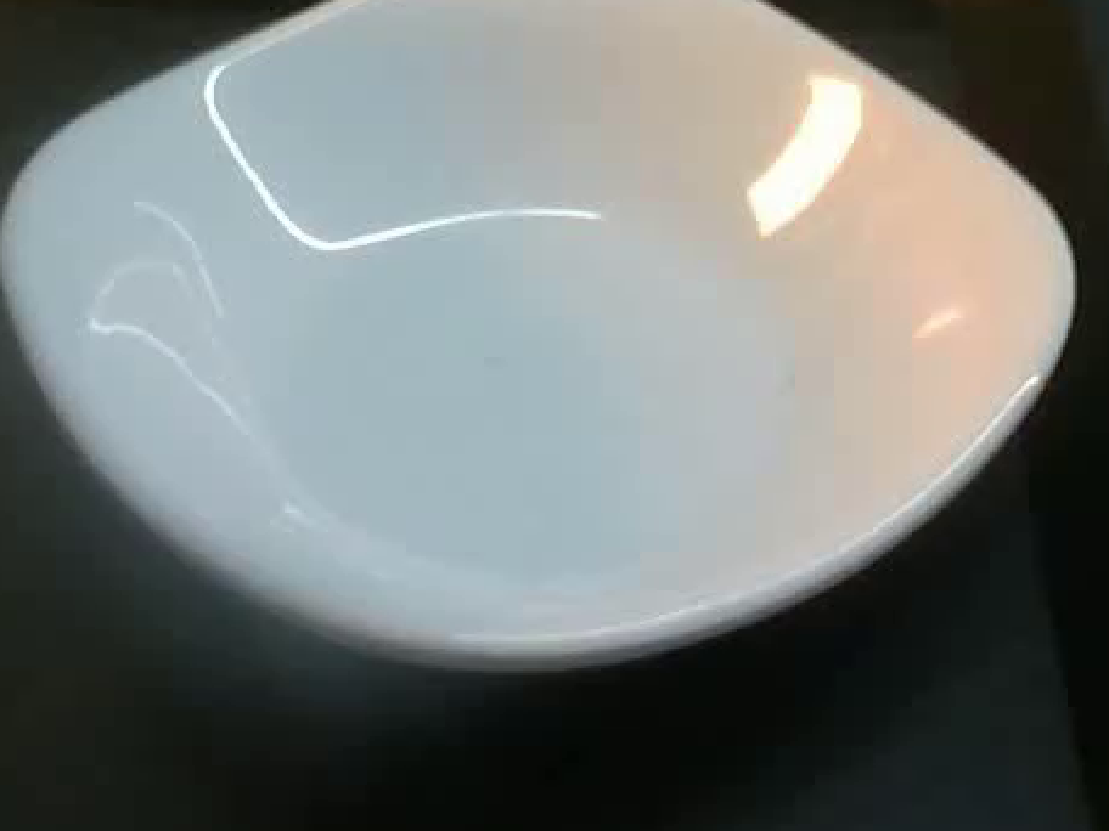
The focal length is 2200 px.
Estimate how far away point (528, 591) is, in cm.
26.0
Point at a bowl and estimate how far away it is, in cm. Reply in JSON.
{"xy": [536, 295], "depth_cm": 31.9}
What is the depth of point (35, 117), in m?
0.35
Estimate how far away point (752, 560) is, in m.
0.26
